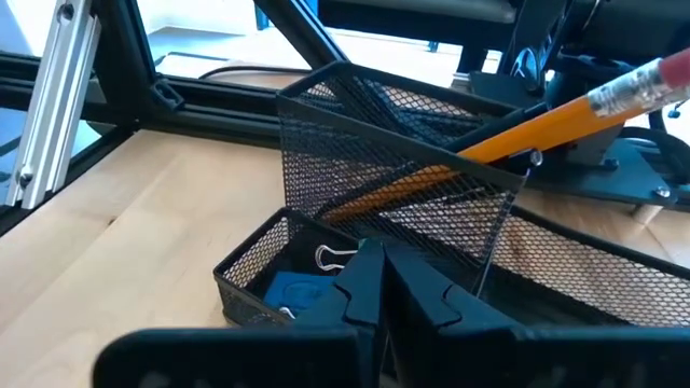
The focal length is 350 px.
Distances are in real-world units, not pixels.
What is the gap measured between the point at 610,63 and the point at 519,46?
0.931ft

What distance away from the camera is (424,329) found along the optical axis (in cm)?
6.3

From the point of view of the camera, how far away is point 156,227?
216 millimetres

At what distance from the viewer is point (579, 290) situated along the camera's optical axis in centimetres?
20.1

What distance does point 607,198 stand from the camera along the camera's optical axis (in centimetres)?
24.8

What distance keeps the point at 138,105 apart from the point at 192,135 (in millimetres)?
48

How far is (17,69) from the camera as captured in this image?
34.5cm

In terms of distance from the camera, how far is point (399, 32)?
1.758ft

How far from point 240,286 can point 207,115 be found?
181 mm

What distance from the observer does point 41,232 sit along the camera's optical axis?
207mm

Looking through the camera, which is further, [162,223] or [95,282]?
[162,223]

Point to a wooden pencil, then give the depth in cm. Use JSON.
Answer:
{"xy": [540, 123], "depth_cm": 10.1}

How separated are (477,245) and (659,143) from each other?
24.1cm

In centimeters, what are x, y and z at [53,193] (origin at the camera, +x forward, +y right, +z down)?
(23.3, -20.1, -0.1)

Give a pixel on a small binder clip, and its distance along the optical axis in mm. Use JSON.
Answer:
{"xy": [332, 257], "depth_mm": 177}

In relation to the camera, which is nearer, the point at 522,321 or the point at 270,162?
the point at 522,321

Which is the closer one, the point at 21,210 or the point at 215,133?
the point at 21,210

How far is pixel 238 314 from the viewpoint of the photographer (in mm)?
163

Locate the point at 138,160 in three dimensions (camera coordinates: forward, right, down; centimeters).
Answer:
(26.8, -16.5, -2.7)
